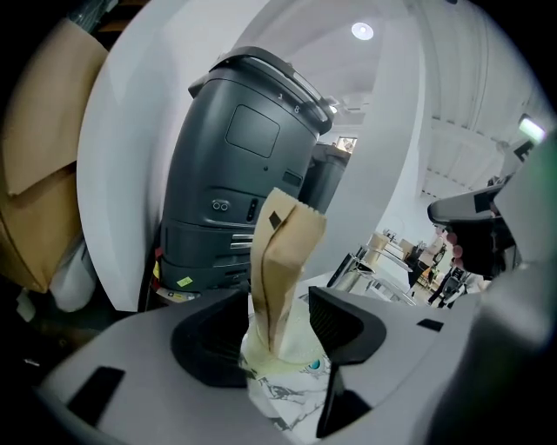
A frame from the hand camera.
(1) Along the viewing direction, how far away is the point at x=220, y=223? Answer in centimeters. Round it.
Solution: approx. 42cm
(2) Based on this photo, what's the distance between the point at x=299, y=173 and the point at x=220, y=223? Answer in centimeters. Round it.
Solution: approx. 38cm
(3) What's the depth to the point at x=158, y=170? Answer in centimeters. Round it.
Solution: approx. 56cm
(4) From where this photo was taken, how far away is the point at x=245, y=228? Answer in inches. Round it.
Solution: approx. 19in
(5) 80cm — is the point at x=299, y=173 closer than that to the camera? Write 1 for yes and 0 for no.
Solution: 1
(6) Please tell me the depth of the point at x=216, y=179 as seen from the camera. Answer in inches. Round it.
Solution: approx. 14in
